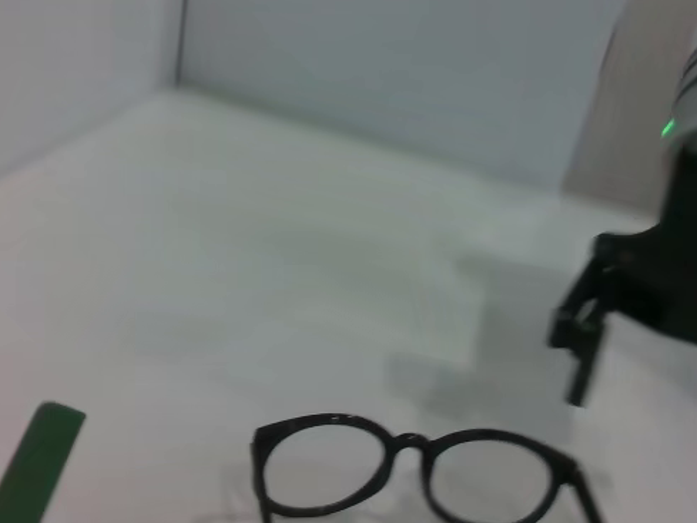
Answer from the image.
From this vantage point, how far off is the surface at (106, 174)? roughly 0.645 metres
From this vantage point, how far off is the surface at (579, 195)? roughly 0.820 metres
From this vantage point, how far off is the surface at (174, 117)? roughly 0.779 metres
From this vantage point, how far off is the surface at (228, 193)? roughly 0.665 metres
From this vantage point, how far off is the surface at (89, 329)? roughly 0.474 metres
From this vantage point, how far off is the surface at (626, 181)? roughly 0.815 metres
